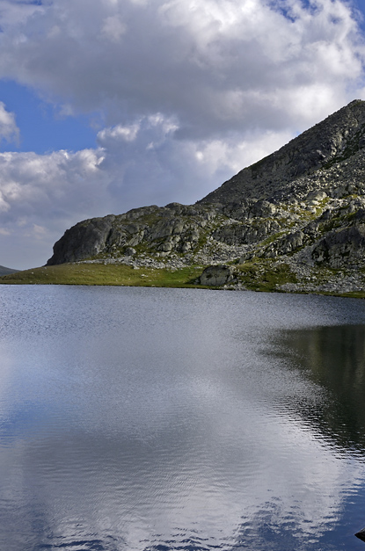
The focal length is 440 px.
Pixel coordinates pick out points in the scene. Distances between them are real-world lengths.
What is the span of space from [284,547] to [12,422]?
67.1 ft

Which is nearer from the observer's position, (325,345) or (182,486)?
(182,486)

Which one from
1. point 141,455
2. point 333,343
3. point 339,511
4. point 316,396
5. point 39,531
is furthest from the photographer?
point 333,343

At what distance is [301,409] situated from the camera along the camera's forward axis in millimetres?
35584

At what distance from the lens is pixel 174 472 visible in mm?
23174

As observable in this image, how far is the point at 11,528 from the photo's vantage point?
1748cm

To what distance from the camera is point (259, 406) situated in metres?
36.3

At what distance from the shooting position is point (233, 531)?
1817 cm

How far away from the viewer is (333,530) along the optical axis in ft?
61.8

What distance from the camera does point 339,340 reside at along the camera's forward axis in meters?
72.2

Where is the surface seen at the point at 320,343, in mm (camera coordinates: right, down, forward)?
(21727, 10947, 69068)

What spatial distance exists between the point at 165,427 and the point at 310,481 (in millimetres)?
10492

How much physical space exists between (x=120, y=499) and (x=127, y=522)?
1.76 metres

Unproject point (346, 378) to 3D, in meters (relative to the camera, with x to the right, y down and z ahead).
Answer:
(17.65, 11.29, 47.08)

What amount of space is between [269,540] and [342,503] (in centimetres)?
580

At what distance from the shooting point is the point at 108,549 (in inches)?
647

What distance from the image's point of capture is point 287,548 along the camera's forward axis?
56.2 feet

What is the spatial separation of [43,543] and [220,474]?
10.0m

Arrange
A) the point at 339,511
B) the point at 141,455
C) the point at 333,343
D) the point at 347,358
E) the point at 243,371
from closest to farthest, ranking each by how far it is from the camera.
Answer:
the point at 339,511 → the point at 141,455 → the point at 243,371 → the point at 347,358 → the point at 333,343

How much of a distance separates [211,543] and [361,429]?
62.1 ft

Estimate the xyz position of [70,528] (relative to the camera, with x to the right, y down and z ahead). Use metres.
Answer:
(-4.67, 10.64, 17.62)

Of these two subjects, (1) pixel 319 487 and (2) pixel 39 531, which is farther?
(1) pixel 319 487

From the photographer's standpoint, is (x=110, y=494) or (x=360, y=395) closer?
(x=110, y=494)
